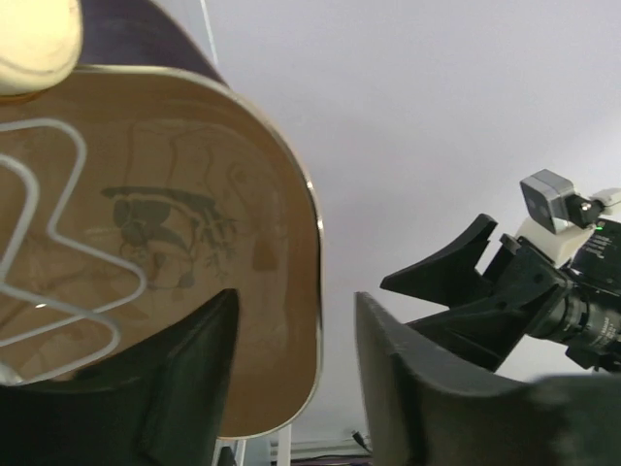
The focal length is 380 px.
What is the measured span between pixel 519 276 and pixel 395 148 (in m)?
0.270

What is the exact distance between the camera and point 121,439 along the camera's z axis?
2.25 inches

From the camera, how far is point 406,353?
0.281ft

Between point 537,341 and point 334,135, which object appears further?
point 537,341

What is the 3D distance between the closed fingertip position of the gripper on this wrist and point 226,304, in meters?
0.031

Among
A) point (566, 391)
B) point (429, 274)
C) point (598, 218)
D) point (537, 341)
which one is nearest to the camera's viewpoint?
point (566, 391)

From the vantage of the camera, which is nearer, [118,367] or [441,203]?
[118,367]

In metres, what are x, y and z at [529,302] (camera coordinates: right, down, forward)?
(0.166, 0.052, 0.293)

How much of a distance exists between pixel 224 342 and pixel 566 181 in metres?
0.316

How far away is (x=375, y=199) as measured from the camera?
0.562 meters

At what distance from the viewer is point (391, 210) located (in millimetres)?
570

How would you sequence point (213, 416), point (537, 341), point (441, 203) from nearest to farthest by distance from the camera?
point (213, 416), point (441, 203), point (537, 341)

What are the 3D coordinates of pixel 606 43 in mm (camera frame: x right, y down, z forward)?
(358, -238, 462)

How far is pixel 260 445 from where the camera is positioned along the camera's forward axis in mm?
665

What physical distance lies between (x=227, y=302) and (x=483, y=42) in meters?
0.495

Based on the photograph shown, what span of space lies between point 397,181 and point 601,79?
0.933 feet

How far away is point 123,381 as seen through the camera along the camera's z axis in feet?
0.218

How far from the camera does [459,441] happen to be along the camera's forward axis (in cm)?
5.2

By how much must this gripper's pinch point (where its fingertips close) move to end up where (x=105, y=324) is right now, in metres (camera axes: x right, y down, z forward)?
(-0.099, 0.021, 0.042)

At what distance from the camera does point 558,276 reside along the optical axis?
0.292 m

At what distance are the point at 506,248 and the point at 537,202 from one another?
0.053 meters

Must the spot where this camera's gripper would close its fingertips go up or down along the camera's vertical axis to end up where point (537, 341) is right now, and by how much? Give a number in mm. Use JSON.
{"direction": "down", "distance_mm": 162}

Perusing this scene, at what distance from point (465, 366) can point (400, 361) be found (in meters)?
0.014

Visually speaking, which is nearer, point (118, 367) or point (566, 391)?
point (566, 391)

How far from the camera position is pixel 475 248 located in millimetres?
372

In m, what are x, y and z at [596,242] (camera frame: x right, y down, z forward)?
(0.256, 0.006, 0.343)

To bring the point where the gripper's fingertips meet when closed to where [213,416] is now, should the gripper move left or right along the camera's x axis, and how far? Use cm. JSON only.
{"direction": "left", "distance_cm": 2.2}
